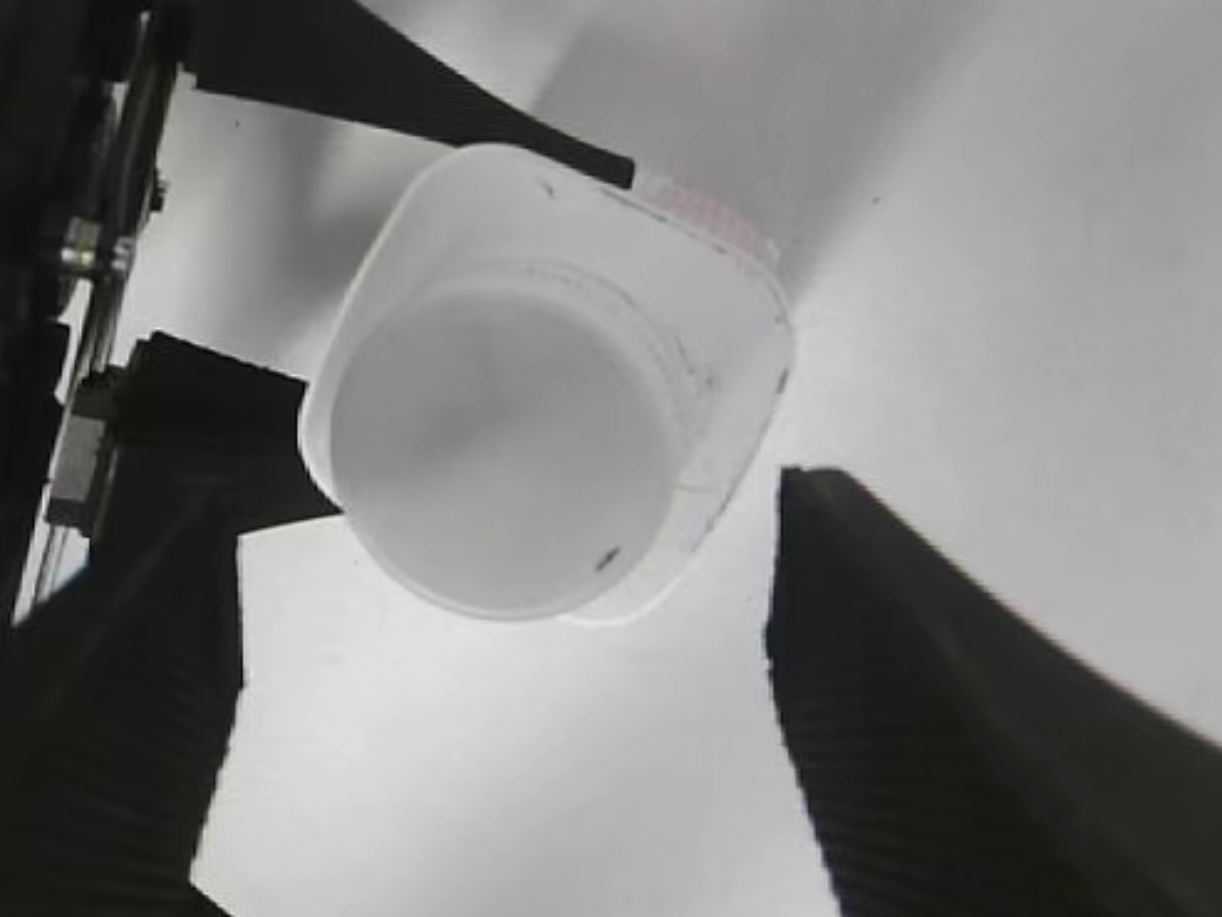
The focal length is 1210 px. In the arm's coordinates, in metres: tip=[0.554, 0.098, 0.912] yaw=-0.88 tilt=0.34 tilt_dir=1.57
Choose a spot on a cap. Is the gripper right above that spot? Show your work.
Cap: at (492, 439)
Where the gripper would land: (533, 521)
Offset right in the image ≈ -0.005 m
Offset up in the image ≈ 0.008 m
Image right, in the arm's axes = (cos(yaw), sin(yaw)) = (cos(-0.88), sin(-0.88)) = (0.637, -0.771)
Image up, in the arm's axes = (-sin(yaw), cos(yaw)) = (0.771, 0.637)
Move = offset right · image right + offset up · image up = -0.005 · (0.637, -0.771) + 0.008 · (0.771, 0.637) = (0.003, 0.009) m
New position = tip + move = (0.554, 0.098) + (0.003, 0.009) = (0.557, 0.107) m
Distance to move = √(0.003² + 0.009²) = 0.009 m
Lined up (within 0.02 m)? 0.009 < 0.02, so yes
